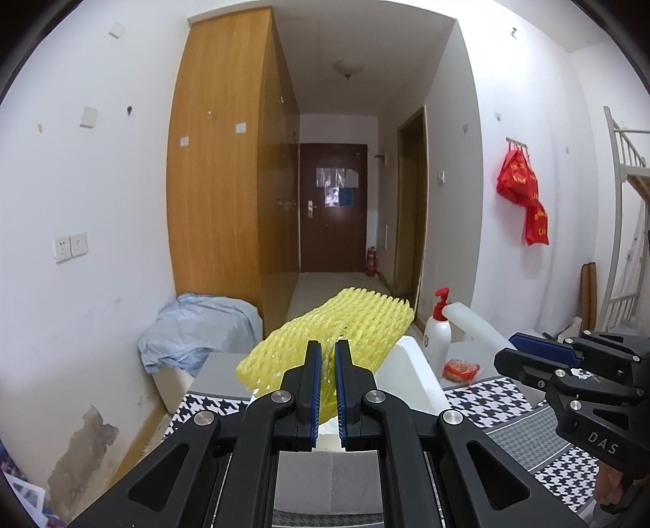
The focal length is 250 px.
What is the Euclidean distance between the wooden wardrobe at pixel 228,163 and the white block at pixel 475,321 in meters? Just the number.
1.40
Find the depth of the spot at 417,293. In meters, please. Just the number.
2.25
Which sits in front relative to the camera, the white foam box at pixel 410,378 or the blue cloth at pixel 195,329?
white foam box
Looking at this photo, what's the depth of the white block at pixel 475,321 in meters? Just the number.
0.16
